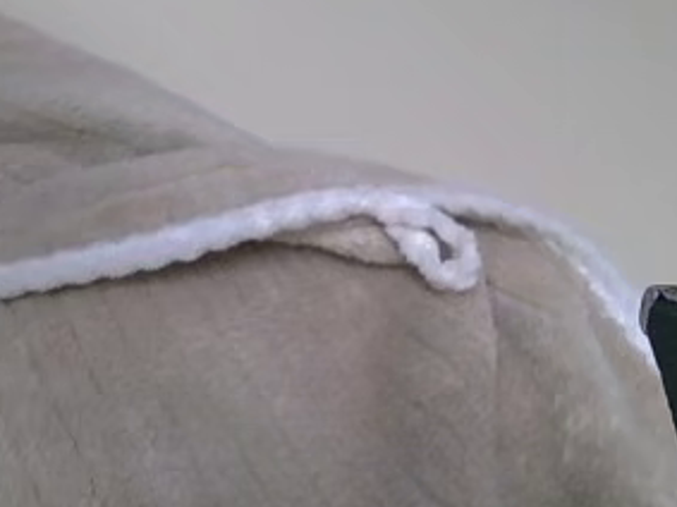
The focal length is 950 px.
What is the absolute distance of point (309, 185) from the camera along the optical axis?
300mm

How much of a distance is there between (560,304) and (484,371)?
0.135 feet

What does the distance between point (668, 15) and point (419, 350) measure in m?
0.283

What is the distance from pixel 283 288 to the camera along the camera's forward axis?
0.873ft

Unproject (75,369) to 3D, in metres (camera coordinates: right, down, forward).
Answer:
(-0.066, 0.029, 0.230)

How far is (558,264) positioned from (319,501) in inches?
4.88

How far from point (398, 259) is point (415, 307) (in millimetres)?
19

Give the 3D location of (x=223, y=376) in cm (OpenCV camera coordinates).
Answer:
(-2.9, 3.1, 23.9)

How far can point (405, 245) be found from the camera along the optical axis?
0.289 metres

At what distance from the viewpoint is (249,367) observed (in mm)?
243

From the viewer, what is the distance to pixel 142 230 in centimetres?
26.6

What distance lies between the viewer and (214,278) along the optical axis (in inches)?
10.33

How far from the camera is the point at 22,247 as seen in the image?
0.830 ft

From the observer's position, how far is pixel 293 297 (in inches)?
10.42

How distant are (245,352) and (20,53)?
157 mm

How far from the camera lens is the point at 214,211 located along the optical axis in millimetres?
280

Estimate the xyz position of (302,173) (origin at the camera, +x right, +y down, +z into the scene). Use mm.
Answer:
(-12, -26, 306)
